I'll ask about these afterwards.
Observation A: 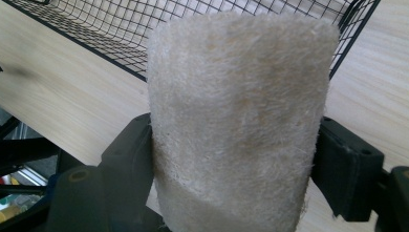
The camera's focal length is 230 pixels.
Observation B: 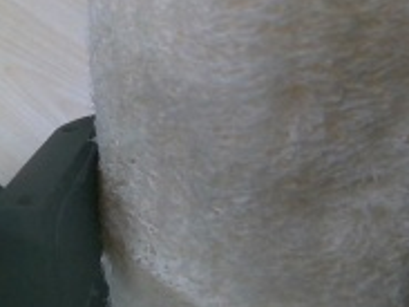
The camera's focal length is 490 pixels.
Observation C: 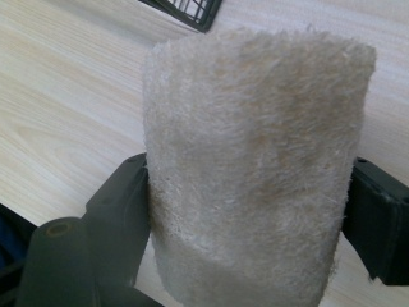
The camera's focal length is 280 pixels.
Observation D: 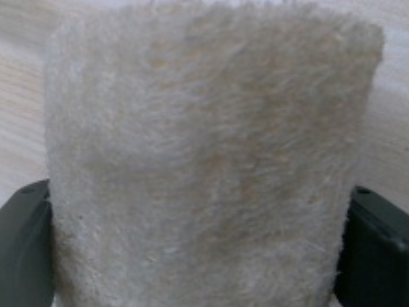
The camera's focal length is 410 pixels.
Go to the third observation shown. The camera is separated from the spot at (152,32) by 17.4 centimetres.
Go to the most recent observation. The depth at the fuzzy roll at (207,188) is 6.2 centimetres.
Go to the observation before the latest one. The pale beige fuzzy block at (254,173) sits 6.2 centimetres from the camera.
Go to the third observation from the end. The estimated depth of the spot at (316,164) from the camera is 6.3 centimetres.
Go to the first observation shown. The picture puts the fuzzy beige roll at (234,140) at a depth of 6.4 centimetres.
